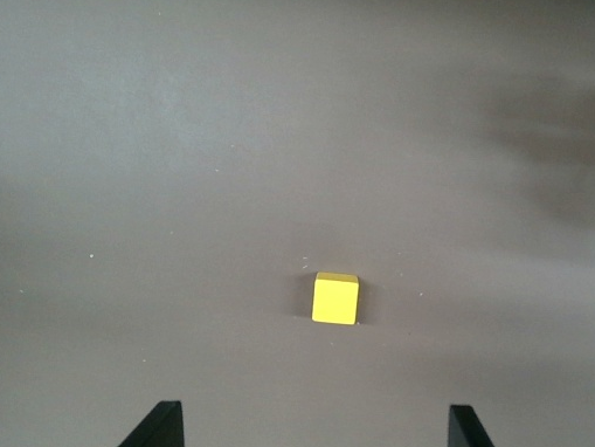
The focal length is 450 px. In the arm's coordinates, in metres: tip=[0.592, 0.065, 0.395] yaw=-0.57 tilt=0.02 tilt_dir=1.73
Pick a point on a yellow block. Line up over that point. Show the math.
Yellow block: pixel (336, 290)
Going straight down, the gripper lands at: (342, 266)
Error right in the picture ≈ -0.007 m
Error up in the picture ≈ -0.021 m
Picture right, in the arm's axes = (cos(yaw), sin(yaw)) = (cos(-0.57), sin(-0.57)) = (0.842, -0.540)
Picture up, in the arm's axes = (-sin(yaw), cos(yaw)) = (0.540, 0.842)
Move = error right × picture right + error up × picture up = -0.007 × (0.842, -0.540) + (-0.021) × (0.540, 0.842) = (-0.017, -0.014) m
Target = tip + move = (0.592, 0.065) + (-0.017, -0.014) = (0.575, 0.051) m
Distance to move = √((-0.017)² + (-0.014)²) = 0.022 m
Lined up before the move (within 0.02 m)? 0.022 ≥ 0.02, so no
